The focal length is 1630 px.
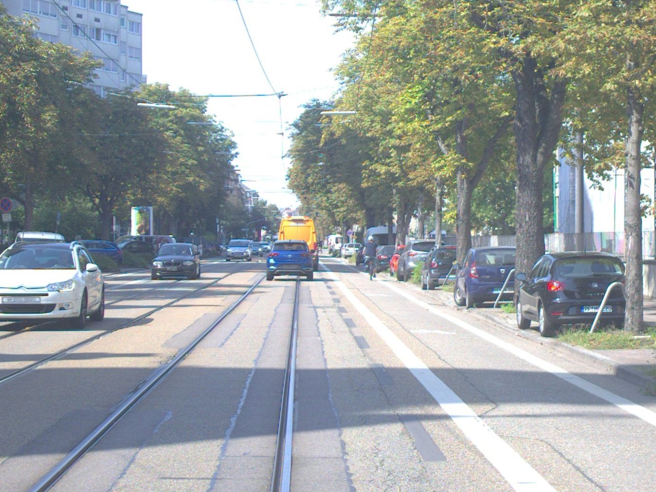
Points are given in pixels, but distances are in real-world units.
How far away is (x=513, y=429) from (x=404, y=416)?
3.75 feet

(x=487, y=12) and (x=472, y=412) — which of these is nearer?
(x=472, y=412)

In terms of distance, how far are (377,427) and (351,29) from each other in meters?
34.8

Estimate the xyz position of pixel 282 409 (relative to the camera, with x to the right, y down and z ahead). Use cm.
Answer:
(-41, 146, 1465)

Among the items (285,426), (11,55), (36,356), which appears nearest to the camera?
(285,426)

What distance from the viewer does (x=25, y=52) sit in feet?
167

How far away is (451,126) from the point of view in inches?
1928

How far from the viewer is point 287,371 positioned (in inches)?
755

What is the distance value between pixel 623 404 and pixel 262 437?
4.96m

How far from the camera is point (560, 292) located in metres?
27.4

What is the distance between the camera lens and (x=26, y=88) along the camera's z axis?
43561 millimetres

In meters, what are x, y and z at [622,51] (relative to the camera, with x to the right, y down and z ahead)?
(3.92, -2.58, 21.67)

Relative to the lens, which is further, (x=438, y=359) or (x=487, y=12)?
(x=487, y=12)

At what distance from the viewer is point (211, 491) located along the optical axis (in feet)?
32.7

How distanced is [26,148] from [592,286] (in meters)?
37.0

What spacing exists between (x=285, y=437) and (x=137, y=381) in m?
5.26

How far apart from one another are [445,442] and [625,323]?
50.8ft

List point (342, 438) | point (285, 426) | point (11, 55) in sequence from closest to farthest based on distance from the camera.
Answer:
1. point (342, 438)
2. point (285, 426)
3. point (11, 55)

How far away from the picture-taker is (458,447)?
12.0 metres

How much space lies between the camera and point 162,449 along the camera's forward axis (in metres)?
11.8

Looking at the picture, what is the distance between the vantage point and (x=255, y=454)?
38.3ft

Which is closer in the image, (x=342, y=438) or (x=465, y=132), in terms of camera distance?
(x=342, y=438)

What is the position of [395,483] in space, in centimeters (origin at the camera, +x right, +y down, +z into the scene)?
(43, 150, 1034)
